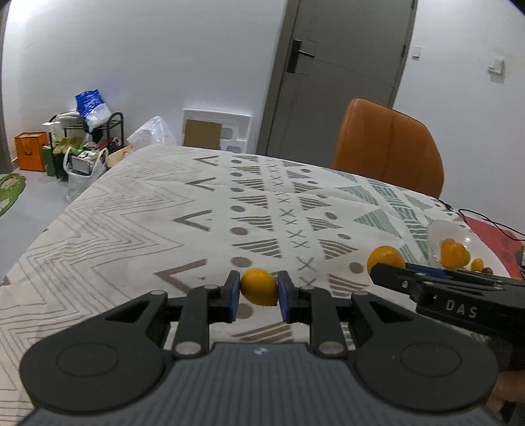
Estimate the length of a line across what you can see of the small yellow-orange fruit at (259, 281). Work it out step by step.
Actual size ≈ 2.1 cm
Endpoints: (259, 268), (259, 305)
Apparent size = 305 - 268 = 37 px
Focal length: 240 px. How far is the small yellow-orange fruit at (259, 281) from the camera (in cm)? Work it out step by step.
Depth = focal length * actual size / apparent size = 240 * 2.1 / 37 = 13.6 cm
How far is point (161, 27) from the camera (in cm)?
111.4
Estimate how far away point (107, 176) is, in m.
0.306
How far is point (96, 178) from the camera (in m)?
1.266
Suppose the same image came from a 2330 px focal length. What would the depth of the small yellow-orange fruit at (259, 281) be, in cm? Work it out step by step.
Depth = focal length * actual size / apparent size = 2330 * 2.1 / 37 = 132.2 cm
